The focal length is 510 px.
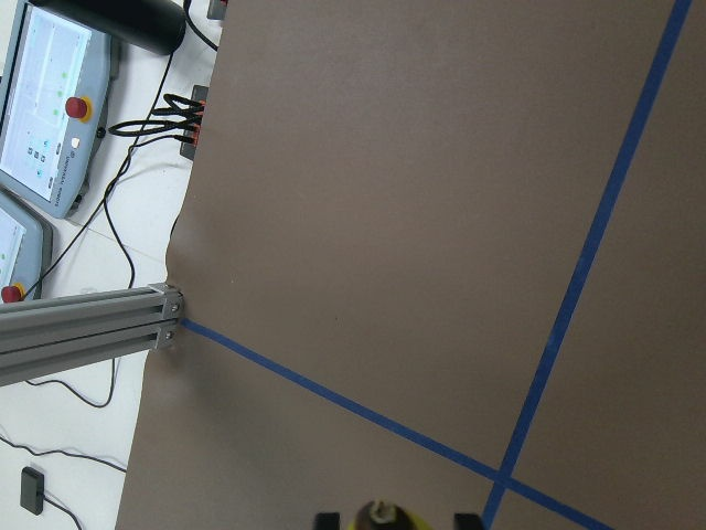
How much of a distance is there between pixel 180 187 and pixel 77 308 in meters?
0.285

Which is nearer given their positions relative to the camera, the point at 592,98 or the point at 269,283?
the point at 592,98

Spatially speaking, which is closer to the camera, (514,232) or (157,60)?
(514,232)

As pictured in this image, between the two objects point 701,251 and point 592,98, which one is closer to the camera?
point 701,251

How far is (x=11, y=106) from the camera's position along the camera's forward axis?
0.803 m

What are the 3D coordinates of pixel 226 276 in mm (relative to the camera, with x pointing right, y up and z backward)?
(-133, -14, -536)

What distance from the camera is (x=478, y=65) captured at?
0.413 meters

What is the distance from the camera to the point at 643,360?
373 millimetres

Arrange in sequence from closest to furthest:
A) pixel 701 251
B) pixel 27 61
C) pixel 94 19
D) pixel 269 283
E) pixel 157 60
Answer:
pixel 701 251, pixel 269 283, pixel 94 19, pixel 157 60, pixel 27 61

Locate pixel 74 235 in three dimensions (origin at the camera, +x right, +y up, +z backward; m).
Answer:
(-0.438, 0.043, -0.798)

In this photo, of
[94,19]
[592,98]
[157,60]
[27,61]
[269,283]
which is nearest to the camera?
[592,98]

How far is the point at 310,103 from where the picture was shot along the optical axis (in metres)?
0.481

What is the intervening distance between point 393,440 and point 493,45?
0.348m

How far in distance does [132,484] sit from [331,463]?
28.4 centimetres

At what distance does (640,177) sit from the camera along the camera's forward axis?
36.7 centimetres

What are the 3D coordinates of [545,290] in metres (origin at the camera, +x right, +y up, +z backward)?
(0.151, -0.022, -0.400)

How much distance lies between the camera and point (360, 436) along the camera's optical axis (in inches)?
18.83

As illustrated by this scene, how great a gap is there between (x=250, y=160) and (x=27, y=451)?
74.0cm

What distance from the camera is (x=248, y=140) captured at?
51.5 centimetres

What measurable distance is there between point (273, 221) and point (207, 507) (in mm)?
329

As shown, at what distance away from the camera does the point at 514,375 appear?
41.4 cm

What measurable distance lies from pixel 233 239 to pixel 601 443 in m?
0.381

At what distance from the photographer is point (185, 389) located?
569mm
